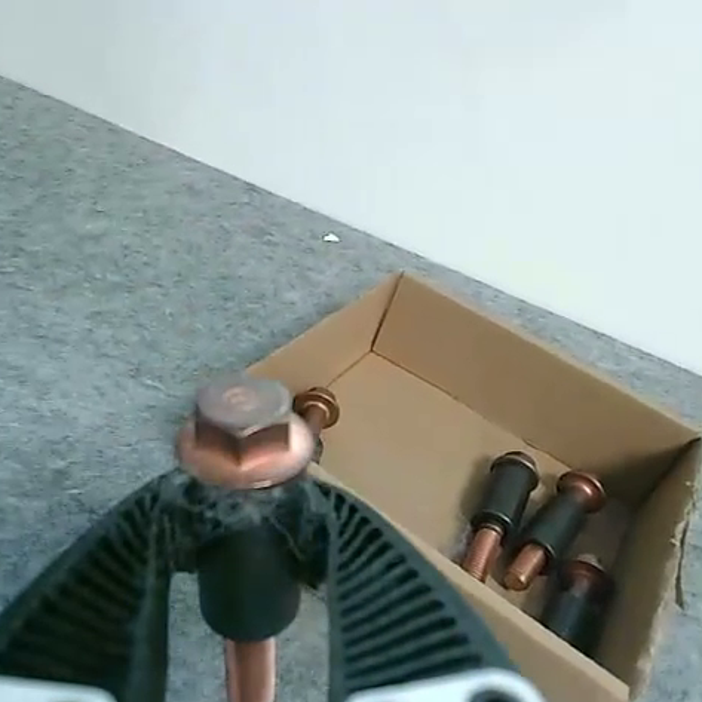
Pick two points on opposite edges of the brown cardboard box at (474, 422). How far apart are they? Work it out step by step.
True size ≈ 17.1 cm
Edges: (353, 303), (664, 609)
Size in pixels = √((664 − 353)² + (609 − 303)²) = 436 px
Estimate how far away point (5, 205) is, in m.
0.401
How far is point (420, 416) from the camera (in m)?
0.329
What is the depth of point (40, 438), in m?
0.268
